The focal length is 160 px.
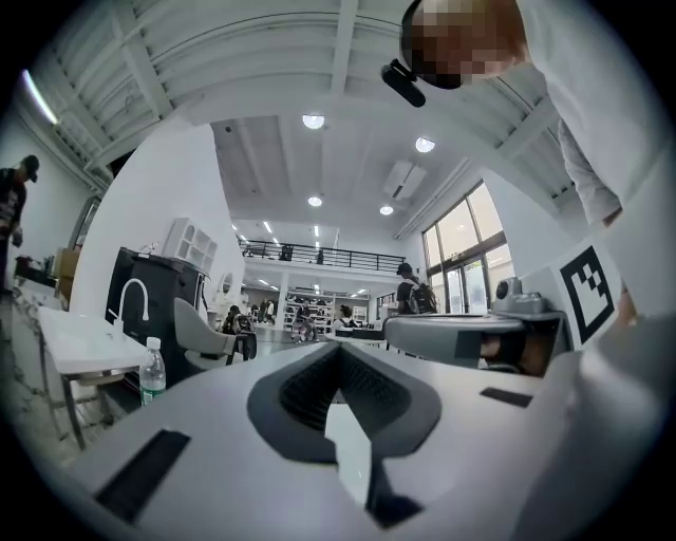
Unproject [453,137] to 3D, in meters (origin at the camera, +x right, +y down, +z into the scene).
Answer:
(2.580, -2.900, 2.499)

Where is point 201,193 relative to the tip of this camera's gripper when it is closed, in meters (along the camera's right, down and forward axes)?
(-2.207, -1.241, 1.859)

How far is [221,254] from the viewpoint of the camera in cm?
276.6

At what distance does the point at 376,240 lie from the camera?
6.200 m

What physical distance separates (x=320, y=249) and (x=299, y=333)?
316.1 cm

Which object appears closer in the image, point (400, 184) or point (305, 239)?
point (400, 184)

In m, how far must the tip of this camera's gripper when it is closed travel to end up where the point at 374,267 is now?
5.985

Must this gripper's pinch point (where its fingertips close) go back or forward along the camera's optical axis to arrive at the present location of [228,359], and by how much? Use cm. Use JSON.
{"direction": "forward", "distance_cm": 60.3}

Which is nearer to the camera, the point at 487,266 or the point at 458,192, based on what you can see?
the point at 487,266

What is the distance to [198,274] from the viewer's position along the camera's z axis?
1018mm

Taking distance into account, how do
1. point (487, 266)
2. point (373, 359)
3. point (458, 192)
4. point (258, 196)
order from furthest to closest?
1. point (258, 196)
2. point (458, 192)
3. point (487, 266)
4. point (373, 359)

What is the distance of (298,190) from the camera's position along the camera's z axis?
4.705 meters

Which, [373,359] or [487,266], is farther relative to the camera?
[487,266]

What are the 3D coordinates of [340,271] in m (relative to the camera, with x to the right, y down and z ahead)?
(0.095, 0.123, 5.659)

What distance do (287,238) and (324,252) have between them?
155.1 centimetres

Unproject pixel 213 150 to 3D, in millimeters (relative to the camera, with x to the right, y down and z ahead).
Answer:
(-2174, -2056, 1997)

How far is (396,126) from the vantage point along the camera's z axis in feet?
8.751

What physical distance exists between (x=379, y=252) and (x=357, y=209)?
1.848 meters

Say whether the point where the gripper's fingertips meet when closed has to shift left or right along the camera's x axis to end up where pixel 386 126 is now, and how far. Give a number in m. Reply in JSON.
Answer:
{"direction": "right", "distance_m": 1.036}

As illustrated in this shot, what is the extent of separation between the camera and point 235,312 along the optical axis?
222.4cm

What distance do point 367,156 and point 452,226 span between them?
3.233m

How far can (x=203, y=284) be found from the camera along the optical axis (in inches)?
43.33

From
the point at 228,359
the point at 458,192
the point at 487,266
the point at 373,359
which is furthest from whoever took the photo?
the point at 458,192

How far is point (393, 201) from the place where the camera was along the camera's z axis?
16.076ft

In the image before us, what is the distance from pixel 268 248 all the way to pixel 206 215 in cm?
362.9

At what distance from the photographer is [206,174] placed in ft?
6.533

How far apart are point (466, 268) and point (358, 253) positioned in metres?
3.608
